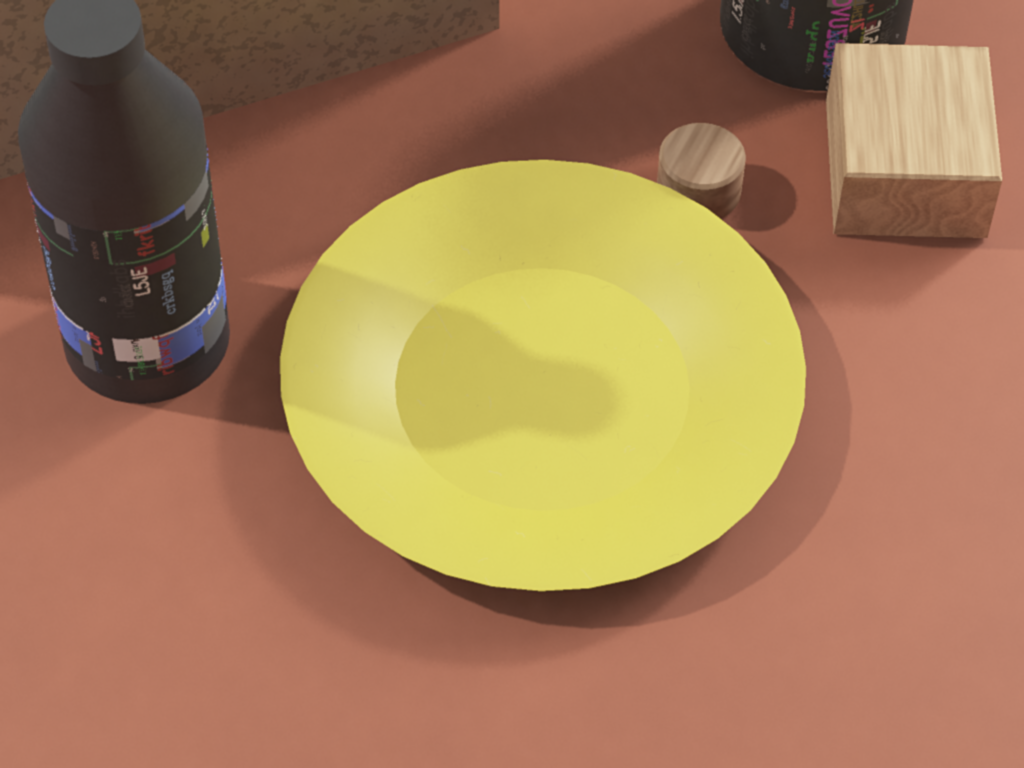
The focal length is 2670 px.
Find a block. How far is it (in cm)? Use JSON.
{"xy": [912, 141], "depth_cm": 97.7}
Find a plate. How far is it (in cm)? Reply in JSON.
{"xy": [542, 375], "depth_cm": 95.5}
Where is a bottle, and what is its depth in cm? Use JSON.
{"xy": [124, 208], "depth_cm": 86.0}
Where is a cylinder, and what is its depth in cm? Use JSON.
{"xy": [703, 166], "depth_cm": 98.7}
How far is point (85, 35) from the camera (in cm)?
82.7
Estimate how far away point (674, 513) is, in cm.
91.2
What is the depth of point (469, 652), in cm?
89.5
